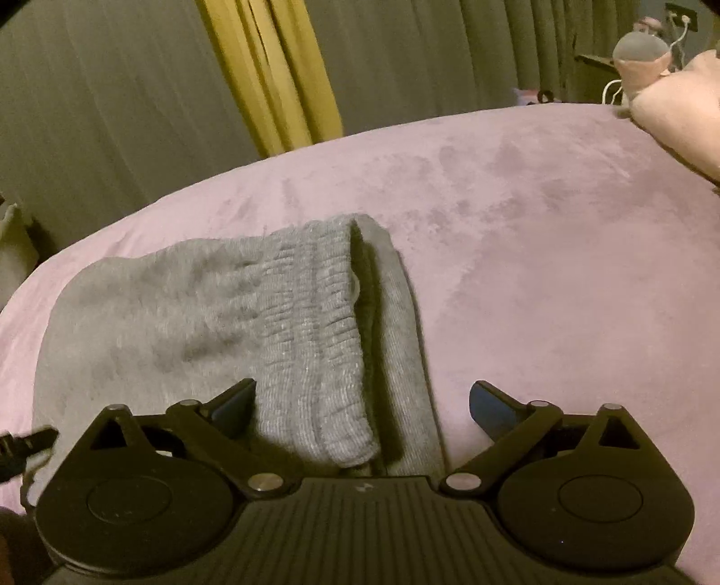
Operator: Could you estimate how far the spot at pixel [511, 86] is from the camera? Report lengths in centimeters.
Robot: It's about 104.5 cm away.
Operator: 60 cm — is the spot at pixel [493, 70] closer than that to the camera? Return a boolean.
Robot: false
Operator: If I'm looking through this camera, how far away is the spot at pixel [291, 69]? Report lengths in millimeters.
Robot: Looks like 966 mm.
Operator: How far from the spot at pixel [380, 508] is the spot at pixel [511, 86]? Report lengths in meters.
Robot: approx 1.486 m
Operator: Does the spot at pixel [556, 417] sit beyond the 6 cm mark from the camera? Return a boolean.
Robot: true
